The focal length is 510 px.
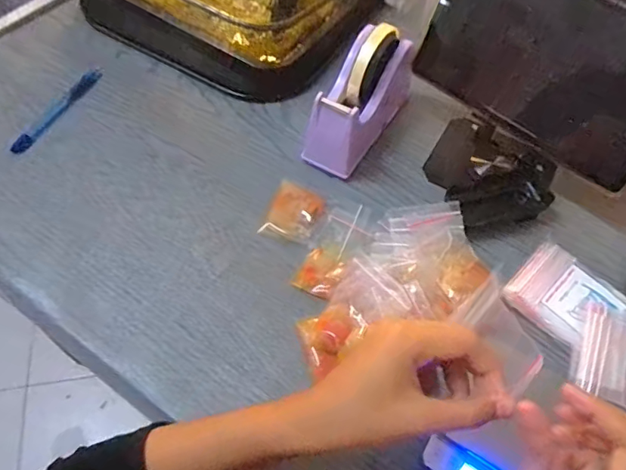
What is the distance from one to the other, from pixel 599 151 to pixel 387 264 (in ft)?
0.780

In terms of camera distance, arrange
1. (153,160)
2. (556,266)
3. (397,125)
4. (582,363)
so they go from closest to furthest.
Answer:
(582,363) → (556,266) → (153,160) → (397,125)

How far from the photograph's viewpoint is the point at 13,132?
57.4 cm

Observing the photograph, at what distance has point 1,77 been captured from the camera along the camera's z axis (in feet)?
2.007

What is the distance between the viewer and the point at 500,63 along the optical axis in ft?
1.679

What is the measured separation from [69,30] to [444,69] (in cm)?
46.6

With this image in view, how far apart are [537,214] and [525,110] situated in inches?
4.22

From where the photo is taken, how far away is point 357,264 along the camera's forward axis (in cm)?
45.3

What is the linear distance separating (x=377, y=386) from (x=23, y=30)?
646 mm

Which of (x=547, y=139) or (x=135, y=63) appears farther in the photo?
(x=135, y=63)

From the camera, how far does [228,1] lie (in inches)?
28.18

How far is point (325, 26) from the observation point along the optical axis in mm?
649

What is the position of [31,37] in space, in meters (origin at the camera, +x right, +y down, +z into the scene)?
(-0.349, -0.245, 0.656)

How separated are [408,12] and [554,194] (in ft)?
1.099

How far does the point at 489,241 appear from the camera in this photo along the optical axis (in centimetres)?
49.1

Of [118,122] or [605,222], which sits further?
[118,122]

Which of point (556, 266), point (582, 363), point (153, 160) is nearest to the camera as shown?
point (582, 363)

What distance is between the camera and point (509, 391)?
0.970ft

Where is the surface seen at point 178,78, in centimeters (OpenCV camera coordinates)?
(-16.0, -18.8, 62.5)

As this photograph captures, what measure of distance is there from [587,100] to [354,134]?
0.737 ft

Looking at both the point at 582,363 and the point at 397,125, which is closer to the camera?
the point at 582,363

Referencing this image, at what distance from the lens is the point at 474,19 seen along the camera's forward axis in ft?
1.665

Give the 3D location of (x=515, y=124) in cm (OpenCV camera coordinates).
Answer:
(21.2, -11.5, 52.6)
